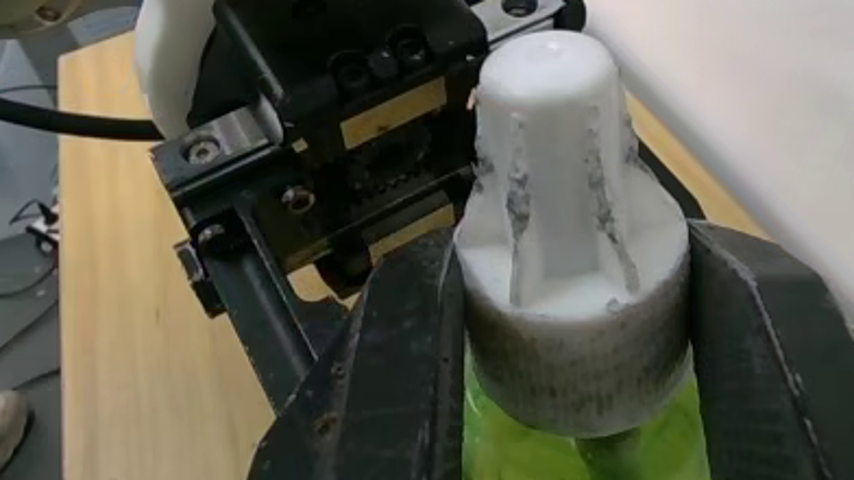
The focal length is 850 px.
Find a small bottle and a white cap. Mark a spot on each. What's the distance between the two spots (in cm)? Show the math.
Small bottle: at (584, 468), depth: about 9.8 cm
White cap: at (571, 238), depth: about 8.5 cm
Gap across the image: about 2.8 cm
Depth gap = 9.8 - 8.5 = 1.3 cm
Straight-line distance = sqrt(gap across the image^2 + depth gap^2) = sqrt(2.8^2 + 1.3^2) = 3.1 cm
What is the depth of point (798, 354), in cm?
6.9
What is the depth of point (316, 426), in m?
0.067
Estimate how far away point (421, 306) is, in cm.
7.8
